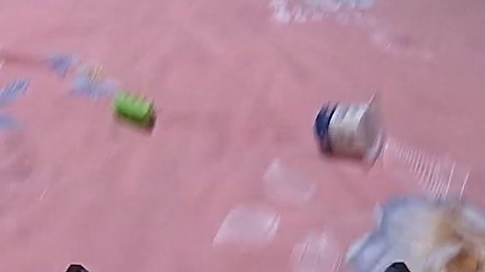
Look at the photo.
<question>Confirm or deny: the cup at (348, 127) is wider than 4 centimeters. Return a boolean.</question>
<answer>true</answer>
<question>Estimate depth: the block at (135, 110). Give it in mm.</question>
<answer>around 477 millimeters</answer>
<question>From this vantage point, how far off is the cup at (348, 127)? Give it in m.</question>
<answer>around 0.45 meters</answer>
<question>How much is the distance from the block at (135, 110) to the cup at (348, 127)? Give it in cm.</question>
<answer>around 23 centimeters</answer>
